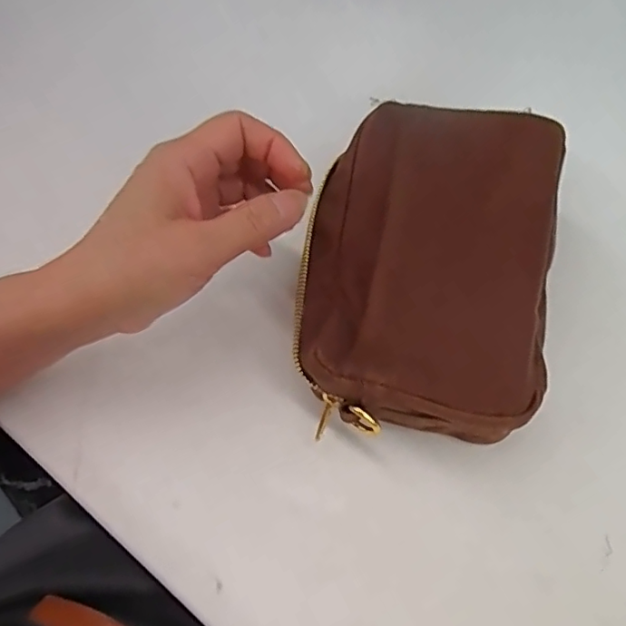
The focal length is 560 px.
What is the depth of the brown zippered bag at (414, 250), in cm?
31.5
